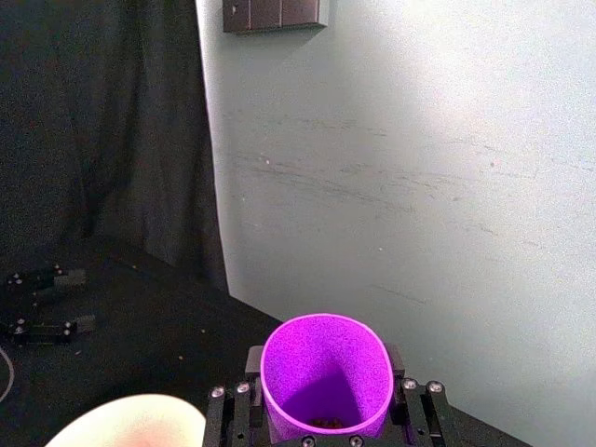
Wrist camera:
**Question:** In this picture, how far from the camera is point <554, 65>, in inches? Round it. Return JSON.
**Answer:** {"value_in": 21}

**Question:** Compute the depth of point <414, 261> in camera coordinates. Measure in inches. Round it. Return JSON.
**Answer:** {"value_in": 29}

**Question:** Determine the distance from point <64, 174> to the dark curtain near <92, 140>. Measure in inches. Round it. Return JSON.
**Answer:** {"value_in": 4}

